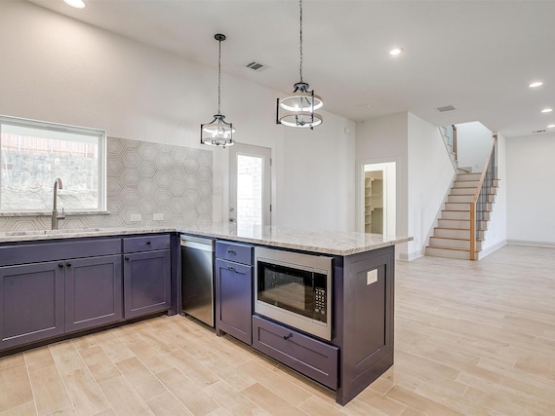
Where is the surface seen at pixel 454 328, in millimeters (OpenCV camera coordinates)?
(1643, 1123, 2852)

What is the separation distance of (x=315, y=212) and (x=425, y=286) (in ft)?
7.55

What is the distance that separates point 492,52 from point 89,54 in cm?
456

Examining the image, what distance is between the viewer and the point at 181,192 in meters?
3.96

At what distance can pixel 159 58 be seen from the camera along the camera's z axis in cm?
382

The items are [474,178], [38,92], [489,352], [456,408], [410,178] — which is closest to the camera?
[456,408]

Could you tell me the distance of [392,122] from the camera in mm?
6304

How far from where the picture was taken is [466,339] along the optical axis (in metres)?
2.63

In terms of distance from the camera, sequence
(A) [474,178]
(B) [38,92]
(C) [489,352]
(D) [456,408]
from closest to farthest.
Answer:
(D) [456,408] → (C) [489,352] → (B) [38,92] → (A) [474,178]

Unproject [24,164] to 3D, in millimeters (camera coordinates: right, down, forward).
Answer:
(-2363, -412, 3025)

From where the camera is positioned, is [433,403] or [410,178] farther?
[410,178]

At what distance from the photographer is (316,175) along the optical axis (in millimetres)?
5871

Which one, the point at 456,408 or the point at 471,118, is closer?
the point at 456,408

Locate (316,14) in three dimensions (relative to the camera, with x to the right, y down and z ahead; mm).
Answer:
(384, -1892, 3040)

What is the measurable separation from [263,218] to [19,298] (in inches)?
118

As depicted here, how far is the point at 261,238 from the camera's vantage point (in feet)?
7.52

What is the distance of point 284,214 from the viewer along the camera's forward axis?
5.21 metres

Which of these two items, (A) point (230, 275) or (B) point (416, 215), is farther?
(B) point (416, 215)

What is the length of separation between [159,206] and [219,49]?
2002 millimetres

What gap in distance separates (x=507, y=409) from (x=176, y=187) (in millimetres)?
3637

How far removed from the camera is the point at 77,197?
3.32 m

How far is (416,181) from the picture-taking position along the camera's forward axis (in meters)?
6.31

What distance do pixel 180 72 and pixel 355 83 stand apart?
2.52m
